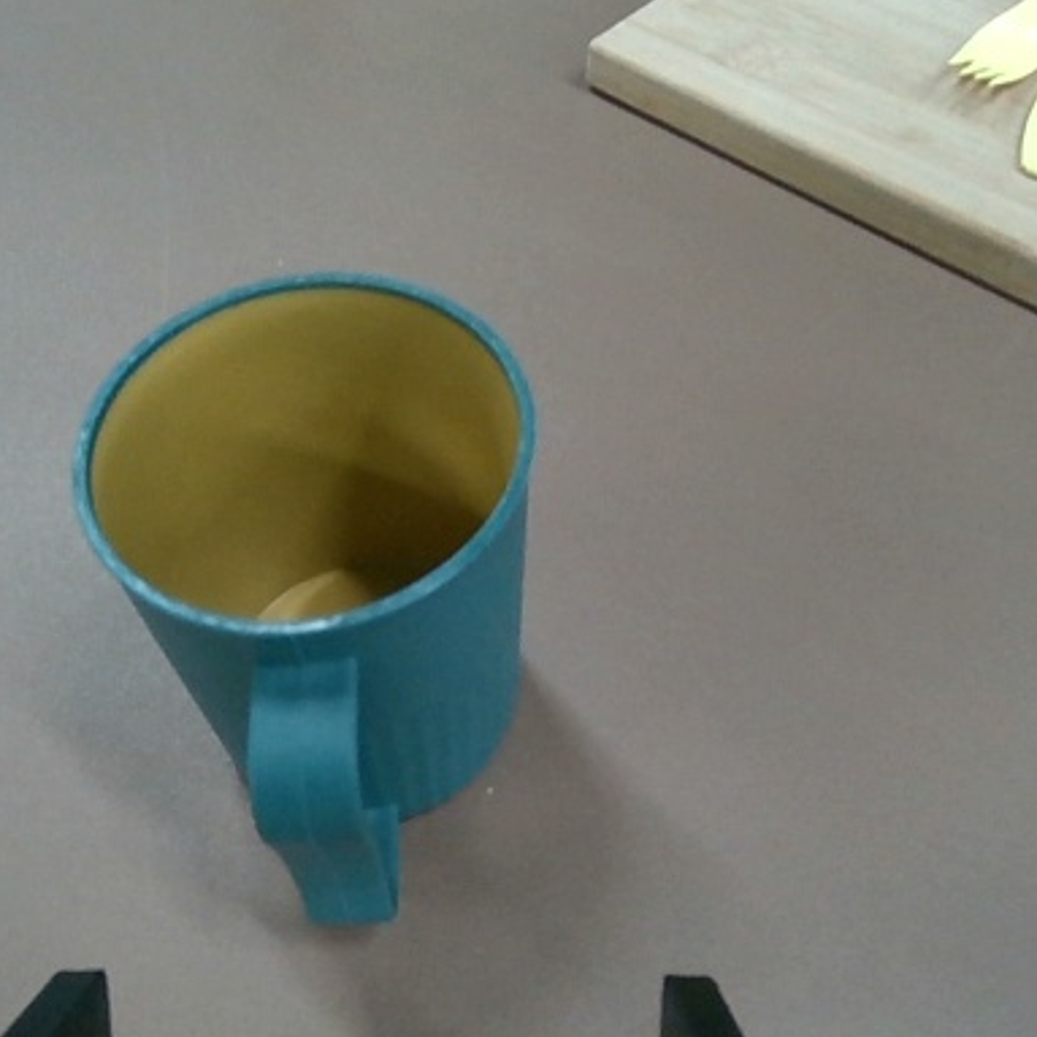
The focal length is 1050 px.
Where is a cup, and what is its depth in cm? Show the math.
Location: (307, 458)
Opposite edges: (214, 301), (484, 761)
Size in pixels = sqrt((484 - 214)^2 + (761 - 301)^2) = 533 px
Actual size: about 11.5 cm
Depth = focal length * actual size / size in pixels = 1050 * 11.5 / 533 = 22.7 cm
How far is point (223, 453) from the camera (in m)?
0.23
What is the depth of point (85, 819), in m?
0.26
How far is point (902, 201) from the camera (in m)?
0.34
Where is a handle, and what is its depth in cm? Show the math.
Location: (337, 846)
Opposite edges: (252, 802), (362, 787)
Size in pixels = sqrt((362 - 252)^2 + (802 - 787)^2) = 111 px
Actual size: about 1.8 cm
Depth = focal length * actual size / size in pixels = 1050 * 1.8 / 111 = 17.0 cm
